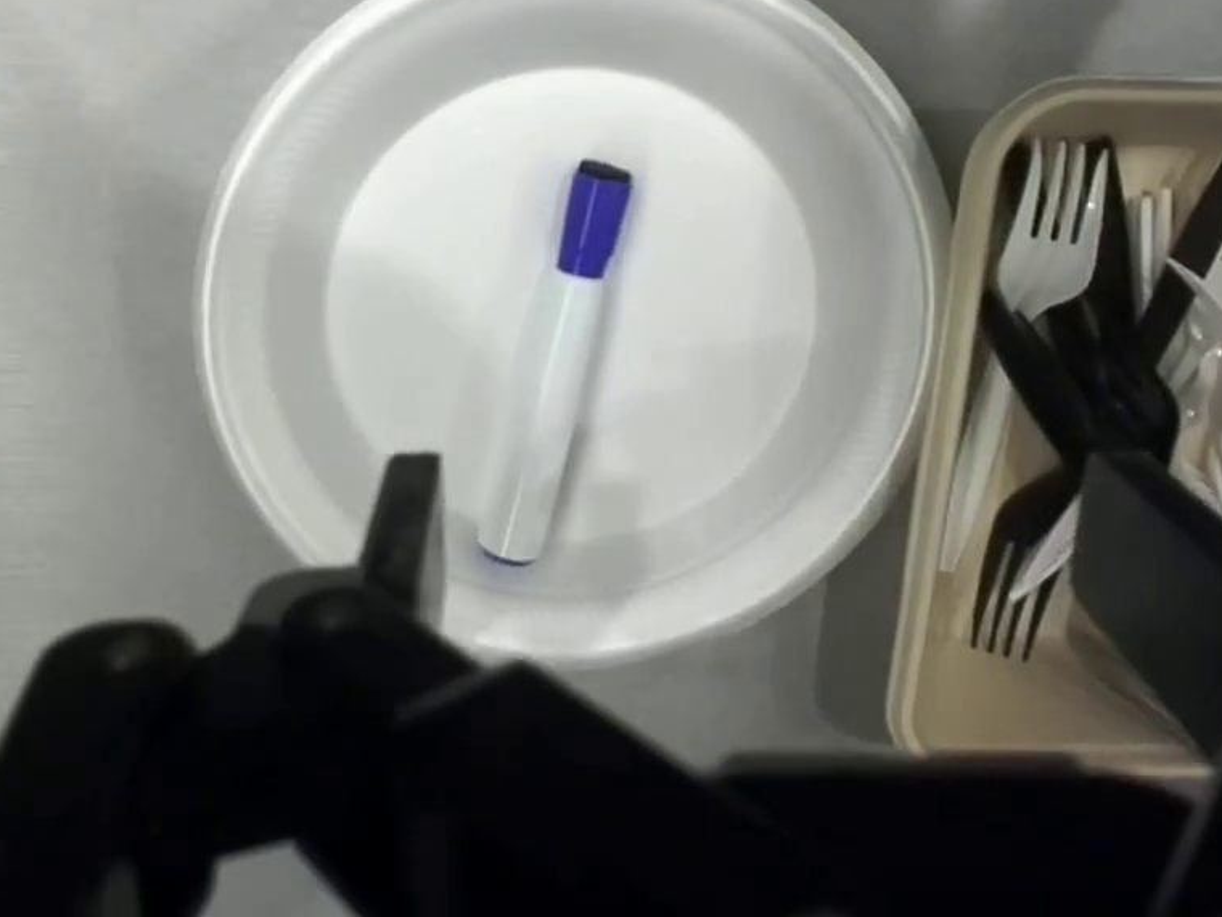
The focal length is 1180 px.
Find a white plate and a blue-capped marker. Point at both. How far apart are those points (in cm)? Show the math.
White plate: at (561, 50), depth ≈ 33.8 cm
Blue-capped marker: at (561, 324), depth ≈ 36.6 cm
Offset in the image plane ≈ 7.8 cm
Depth offset = 36.6 - 33.8 = 2.8 cm
Total distance = √(offset in the image plane² + depth offset²) = √(7.8² + 2.8²) = 8.3 cm
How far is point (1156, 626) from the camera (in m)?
0.140
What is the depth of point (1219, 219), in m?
0.346
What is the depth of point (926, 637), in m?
0.380
